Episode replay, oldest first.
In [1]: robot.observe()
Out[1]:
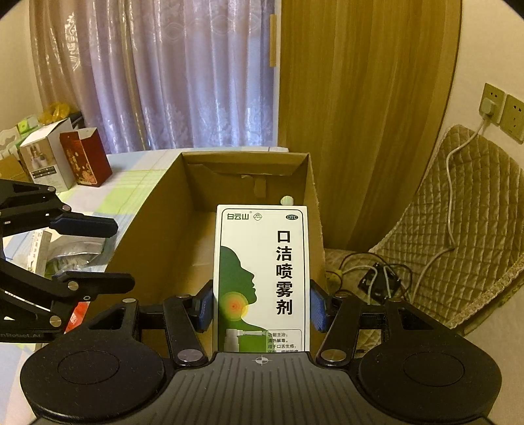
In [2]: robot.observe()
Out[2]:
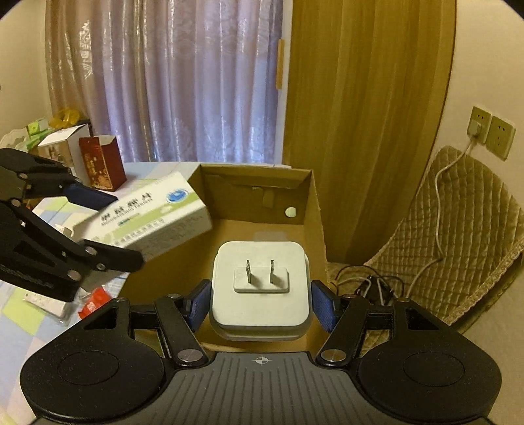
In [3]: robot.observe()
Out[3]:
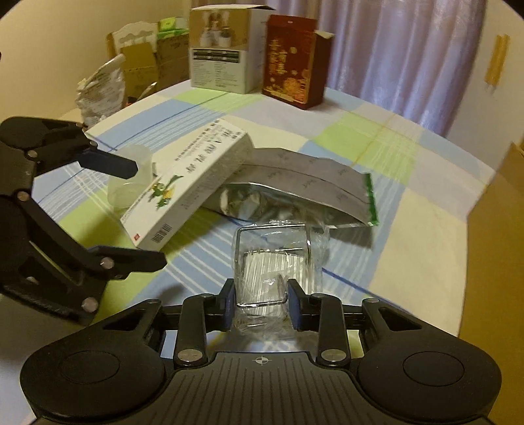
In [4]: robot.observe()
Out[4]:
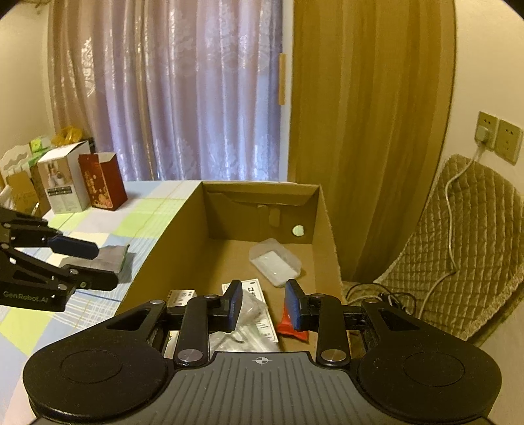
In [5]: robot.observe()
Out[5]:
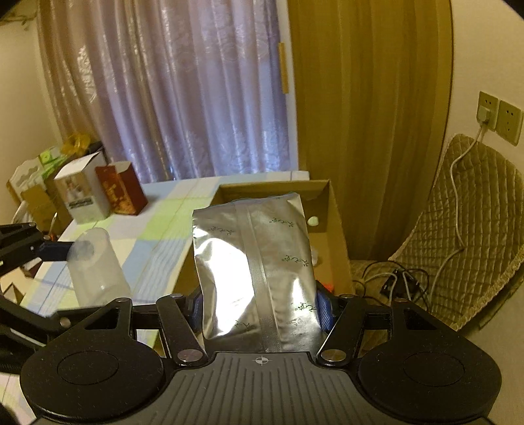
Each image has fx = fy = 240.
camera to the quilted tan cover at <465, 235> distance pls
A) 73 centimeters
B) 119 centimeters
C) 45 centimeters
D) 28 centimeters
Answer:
C
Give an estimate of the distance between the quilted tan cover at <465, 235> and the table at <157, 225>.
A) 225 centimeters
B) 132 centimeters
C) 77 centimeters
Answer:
C
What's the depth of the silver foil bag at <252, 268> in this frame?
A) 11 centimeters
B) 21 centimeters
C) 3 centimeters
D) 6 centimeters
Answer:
A
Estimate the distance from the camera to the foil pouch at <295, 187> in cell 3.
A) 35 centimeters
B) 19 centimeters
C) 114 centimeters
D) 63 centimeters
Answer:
B
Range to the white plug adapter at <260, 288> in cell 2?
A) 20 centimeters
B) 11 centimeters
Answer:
B
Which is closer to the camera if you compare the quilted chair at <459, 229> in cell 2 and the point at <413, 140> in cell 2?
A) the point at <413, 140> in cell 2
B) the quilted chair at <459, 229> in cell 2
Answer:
B
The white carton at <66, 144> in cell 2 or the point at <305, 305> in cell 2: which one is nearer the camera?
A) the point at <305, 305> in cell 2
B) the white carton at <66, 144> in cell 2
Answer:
A
